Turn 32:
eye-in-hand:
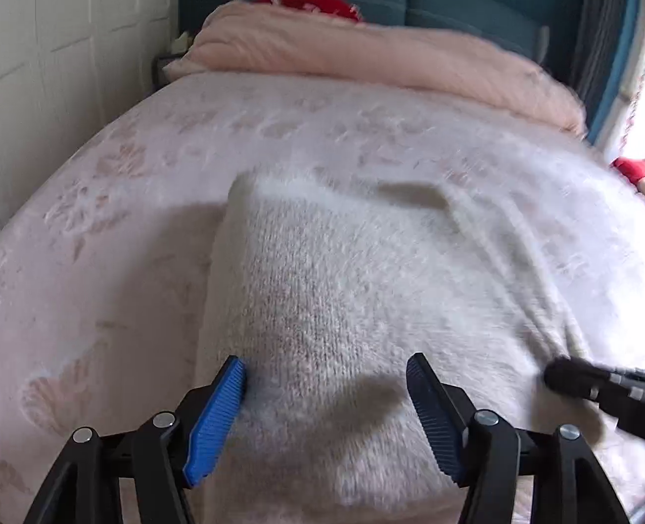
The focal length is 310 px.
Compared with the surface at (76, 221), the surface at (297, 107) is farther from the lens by 0.270 m.
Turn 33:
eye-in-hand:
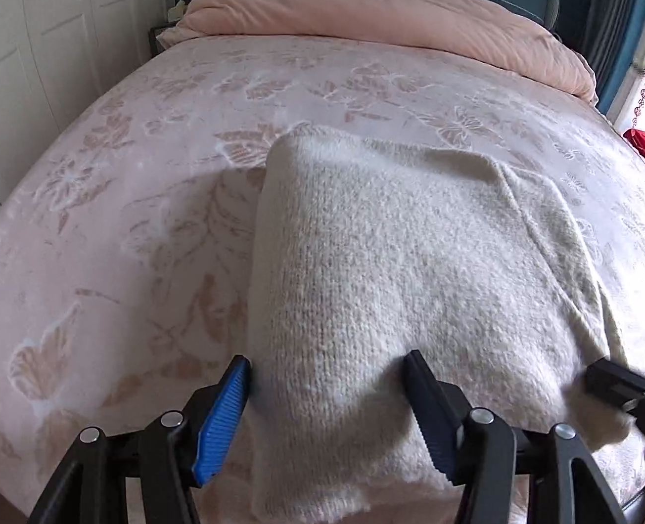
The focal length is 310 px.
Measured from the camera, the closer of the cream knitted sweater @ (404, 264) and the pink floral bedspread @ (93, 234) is the cream knitted sweater.
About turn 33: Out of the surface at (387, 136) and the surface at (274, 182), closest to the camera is the surface at (274, 182).
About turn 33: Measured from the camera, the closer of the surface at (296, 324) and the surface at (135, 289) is the surface at (296, 324).
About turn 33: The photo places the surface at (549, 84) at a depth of 0.844 m.
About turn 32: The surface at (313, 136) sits 0.412 m from the camera.
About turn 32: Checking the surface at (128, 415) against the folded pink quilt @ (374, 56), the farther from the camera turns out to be the folded pink quilt @ (374, 56).
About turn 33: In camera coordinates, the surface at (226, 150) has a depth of 0.282 m.
